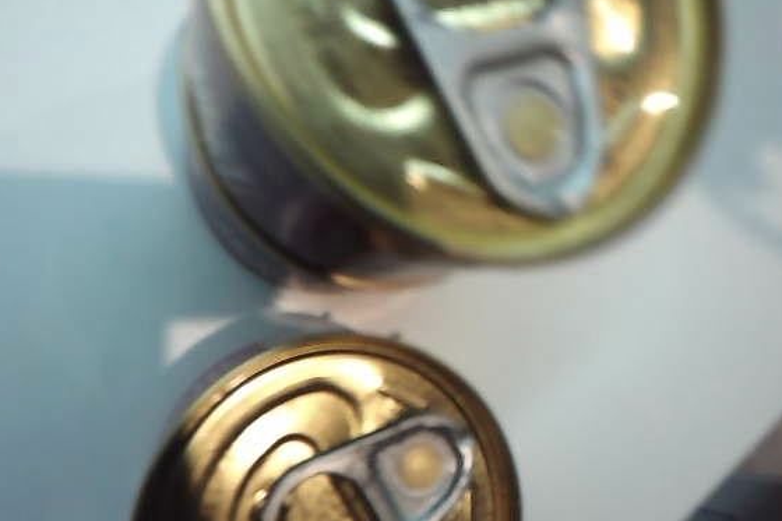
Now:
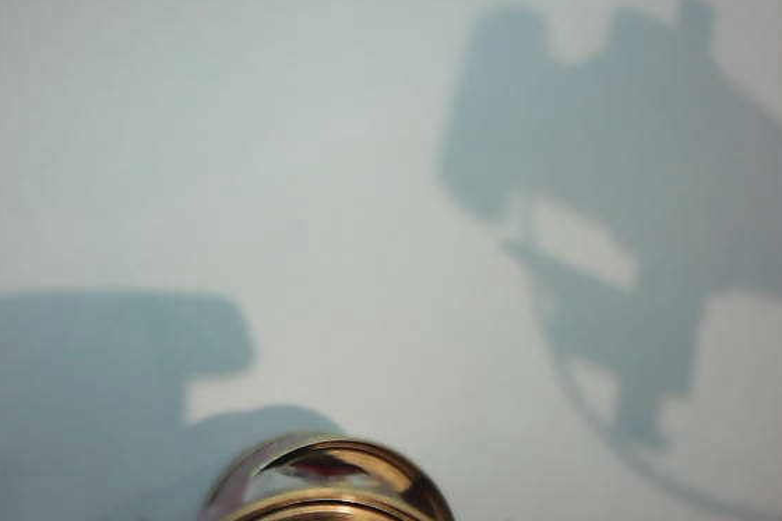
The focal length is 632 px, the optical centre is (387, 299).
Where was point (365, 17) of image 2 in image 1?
out of view
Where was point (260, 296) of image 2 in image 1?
out of view
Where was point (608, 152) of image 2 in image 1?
out of view
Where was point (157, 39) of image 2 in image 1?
out of view
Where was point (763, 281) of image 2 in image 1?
out of view
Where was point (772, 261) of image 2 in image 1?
out of view
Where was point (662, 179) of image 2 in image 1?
out of view
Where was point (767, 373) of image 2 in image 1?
out of view
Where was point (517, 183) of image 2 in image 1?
out of view
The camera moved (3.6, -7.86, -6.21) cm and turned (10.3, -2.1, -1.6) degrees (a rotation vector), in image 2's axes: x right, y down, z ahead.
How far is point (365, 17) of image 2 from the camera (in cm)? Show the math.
Match in image 1: out of view, so can't triangulate
Estimated depth: about 24.1 cm
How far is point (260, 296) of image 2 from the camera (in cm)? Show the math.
Match in image 1: out of view, so can't triangulate
Estimated depth: about 20.8 cm
